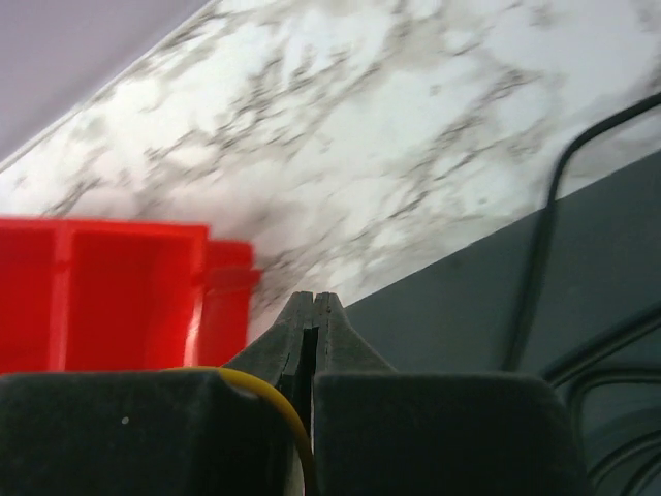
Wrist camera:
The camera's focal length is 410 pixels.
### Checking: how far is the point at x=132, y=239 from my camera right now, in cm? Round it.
approx. 27 centimeters

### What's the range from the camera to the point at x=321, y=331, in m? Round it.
approx. 0.10 meters

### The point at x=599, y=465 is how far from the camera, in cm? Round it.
approx. 20 centimeters

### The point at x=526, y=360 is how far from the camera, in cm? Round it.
approx. 21 centimeters

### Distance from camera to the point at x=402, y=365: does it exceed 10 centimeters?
yes

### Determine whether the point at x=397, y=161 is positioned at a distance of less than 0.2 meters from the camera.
no

